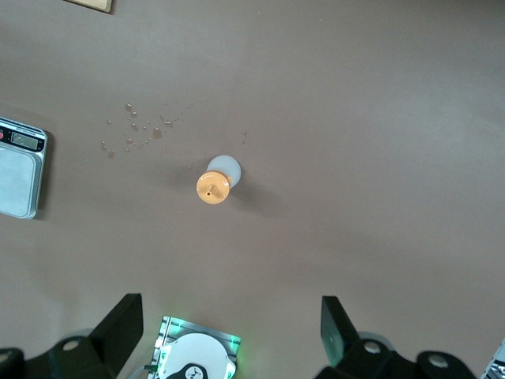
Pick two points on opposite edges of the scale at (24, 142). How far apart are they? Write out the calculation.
Physical span ≈ 19.9 cm
Opposite edges: (23, 124), (23, 218)
Span in the image = 218 − 124 = 94 px
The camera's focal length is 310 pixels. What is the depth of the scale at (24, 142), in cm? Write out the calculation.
Distance = focal length × physical span ÷ span in the image = 310 × 19.9 ÷ 94 = 65.6 cm
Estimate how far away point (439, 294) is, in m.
0.682
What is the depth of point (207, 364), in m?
0.669
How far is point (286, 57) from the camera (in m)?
0.590
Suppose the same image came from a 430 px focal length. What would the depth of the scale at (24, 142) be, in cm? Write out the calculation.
Distance = focal length × physical span ÷ span in the image = 430 × 19.9 ÷ 94 = 91.0 cm
